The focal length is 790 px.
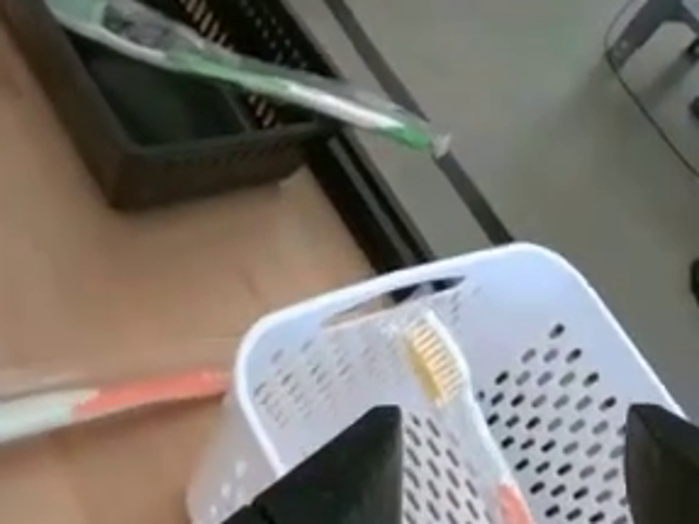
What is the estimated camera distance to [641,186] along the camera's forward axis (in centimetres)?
224.6

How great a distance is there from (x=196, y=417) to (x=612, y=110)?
2.400m

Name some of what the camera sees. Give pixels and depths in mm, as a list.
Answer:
- basket [456,466]: 276 mm

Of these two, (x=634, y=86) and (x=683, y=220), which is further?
(x=634, y=86)

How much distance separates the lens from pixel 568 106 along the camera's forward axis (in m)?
2.339

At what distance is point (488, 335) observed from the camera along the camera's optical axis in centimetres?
30.7

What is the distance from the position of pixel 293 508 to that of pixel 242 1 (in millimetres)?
341

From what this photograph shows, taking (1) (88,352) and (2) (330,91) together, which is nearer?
(1) (88,352)

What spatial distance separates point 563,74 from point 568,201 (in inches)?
24.62

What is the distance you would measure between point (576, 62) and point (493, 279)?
2.462m

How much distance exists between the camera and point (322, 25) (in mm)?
2024

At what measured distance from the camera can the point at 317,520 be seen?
0.070m

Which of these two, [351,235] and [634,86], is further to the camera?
[634,86]

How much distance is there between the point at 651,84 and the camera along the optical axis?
270.5 cm

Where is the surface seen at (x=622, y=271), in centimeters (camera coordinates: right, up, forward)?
(69.2, -2.4, 193.4)

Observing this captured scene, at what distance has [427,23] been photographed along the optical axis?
2.269 m

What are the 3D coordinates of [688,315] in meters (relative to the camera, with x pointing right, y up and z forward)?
(0.876, -0.137, 1.951)

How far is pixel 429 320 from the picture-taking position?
25.8 centimetres
